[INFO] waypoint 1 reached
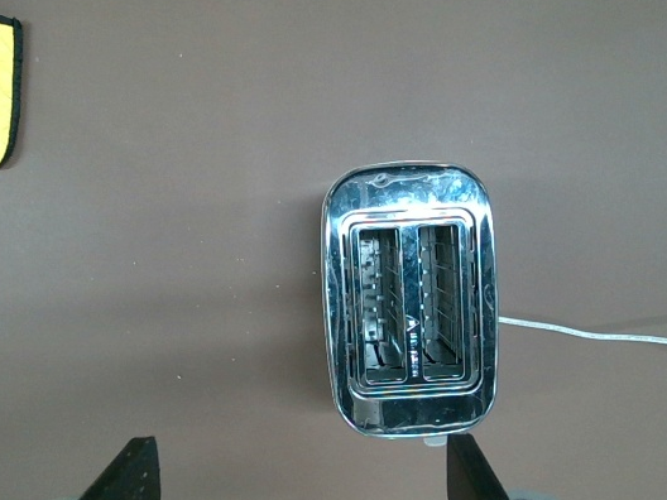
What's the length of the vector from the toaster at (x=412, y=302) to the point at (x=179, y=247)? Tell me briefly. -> It comes to 0.32 m.
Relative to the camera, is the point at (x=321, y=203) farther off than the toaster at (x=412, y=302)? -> yes
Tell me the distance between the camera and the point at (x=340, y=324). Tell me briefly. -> Somewhere near 0.44 m.
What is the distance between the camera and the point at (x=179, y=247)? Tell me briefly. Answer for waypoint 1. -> The point at (x=179, y=247) sits about 0.61 m away.
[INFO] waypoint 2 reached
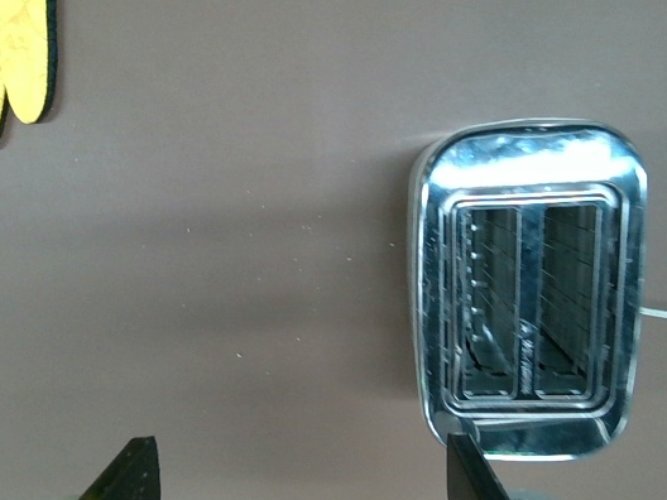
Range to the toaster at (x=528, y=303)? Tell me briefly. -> Maybe 0.34 m.
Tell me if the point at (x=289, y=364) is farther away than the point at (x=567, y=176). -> yes
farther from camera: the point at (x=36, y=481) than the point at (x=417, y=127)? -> yes
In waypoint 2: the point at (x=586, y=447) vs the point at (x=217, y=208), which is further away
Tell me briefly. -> My answer is the point at (x=217, y=208).
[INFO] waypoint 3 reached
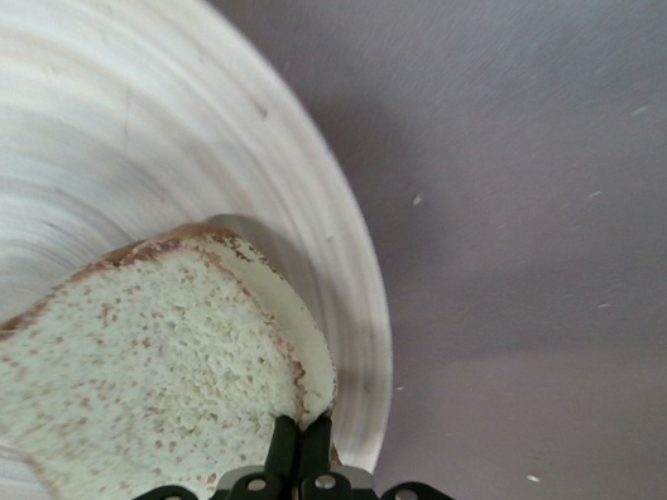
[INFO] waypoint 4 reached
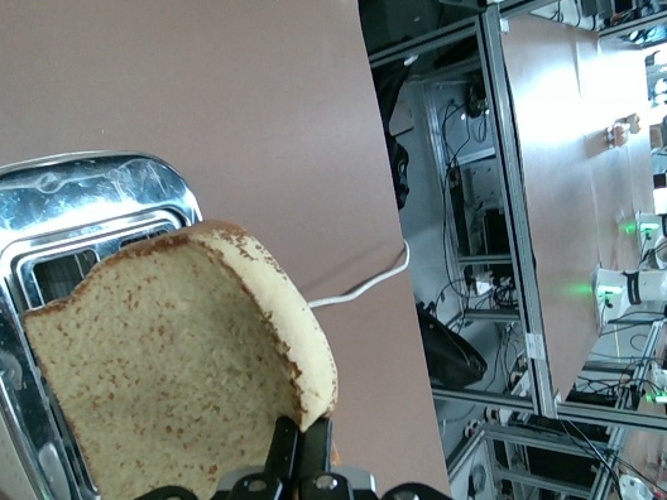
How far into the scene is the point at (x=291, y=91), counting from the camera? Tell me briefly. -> That's 0.69 m.
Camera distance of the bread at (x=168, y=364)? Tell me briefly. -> Roughly 0.17 m.
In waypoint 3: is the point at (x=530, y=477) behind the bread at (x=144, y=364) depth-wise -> yes
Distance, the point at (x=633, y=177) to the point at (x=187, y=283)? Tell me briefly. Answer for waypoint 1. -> Roughly 0.57 m in a straight line.
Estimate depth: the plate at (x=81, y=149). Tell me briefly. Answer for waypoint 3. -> 0.19 m or so.
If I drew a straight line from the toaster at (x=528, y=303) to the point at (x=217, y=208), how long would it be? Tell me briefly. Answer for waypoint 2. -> The distance is about 0.34 m.
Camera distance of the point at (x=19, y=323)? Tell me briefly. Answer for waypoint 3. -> Maybe 0.17 m.
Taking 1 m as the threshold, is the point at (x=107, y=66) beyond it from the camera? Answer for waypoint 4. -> no
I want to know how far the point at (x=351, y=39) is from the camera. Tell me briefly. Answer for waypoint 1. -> The camera is 0.60 m from the point at (x=351, y=39).
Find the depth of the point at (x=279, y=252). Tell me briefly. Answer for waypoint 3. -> The camera is 0.19 m from the point at (x=279, y=252).
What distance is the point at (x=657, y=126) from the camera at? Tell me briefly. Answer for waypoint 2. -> It's 0.48 m away.
